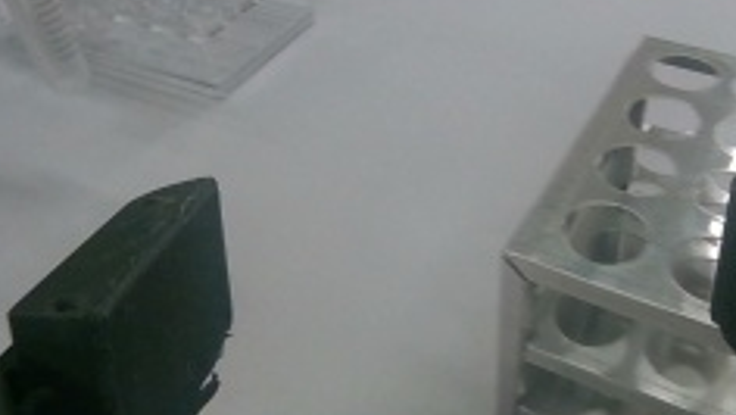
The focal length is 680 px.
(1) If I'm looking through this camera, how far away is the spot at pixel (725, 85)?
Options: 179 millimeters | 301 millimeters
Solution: 179 millimeters
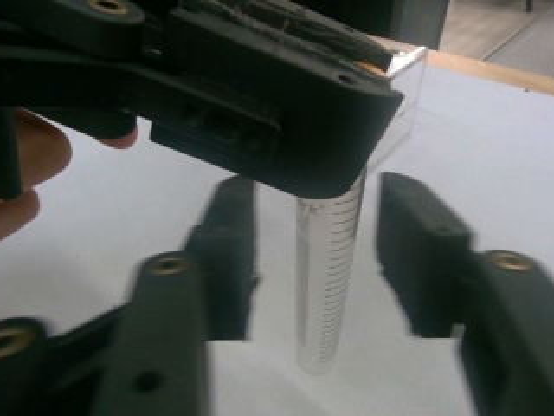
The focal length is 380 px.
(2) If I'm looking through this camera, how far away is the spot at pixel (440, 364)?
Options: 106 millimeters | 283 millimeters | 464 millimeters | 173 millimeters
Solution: 173 millimeters
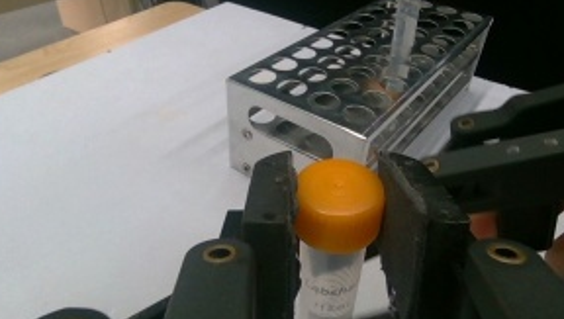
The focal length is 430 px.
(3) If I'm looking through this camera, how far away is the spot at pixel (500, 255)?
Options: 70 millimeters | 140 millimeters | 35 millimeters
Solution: 70 millimeters
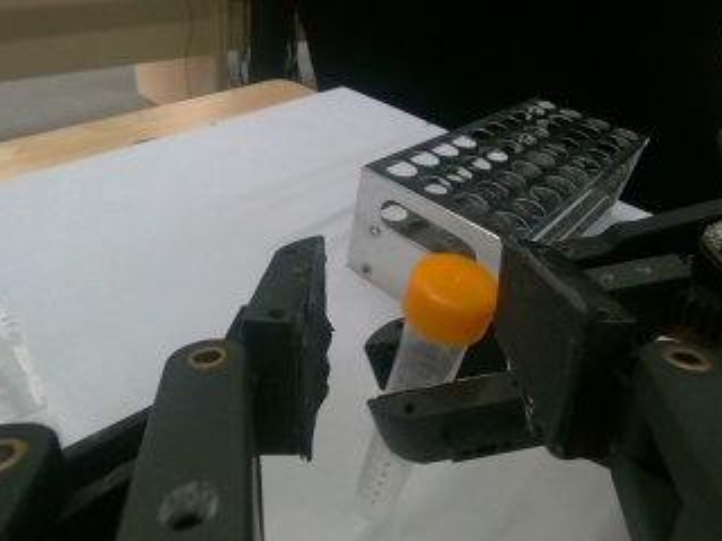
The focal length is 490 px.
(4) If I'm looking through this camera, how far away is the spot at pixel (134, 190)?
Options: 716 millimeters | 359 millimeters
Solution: 359 millimeters
